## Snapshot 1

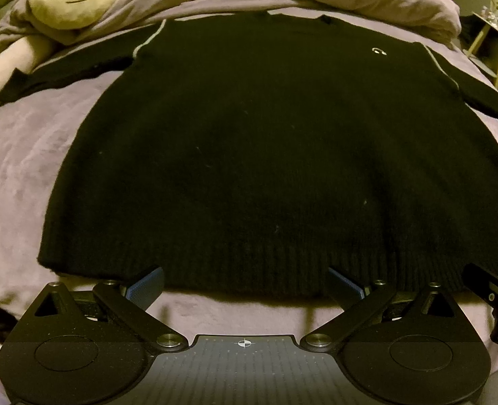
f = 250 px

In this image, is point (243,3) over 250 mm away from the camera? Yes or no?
yes

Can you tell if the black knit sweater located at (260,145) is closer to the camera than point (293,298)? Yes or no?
no

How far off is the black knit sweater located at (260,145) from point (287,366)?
about 189 mm

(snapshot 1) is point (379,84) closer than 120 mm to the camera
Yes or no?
no

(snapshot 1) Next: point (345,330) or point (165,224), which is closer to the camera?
point (345,330)

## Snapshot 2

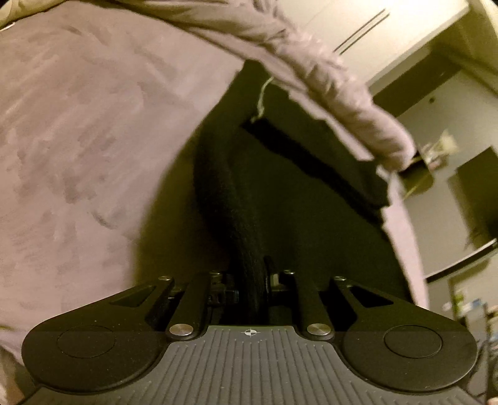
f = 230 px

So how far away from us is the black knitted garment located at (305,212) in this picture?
about 340 mm

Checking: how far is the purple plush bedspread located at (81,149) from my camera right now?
about 181 mm

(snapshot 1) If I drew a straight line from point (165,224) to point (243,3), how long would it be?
about 642 mm

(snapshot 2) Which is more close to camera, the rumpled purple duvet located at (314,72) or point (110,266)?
point (110,266)

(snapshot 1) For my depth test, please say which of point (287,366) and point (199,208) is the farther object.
point (199,208)

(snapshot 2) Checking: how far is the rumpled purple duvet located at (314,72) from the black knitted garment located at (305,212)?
about 546 mm

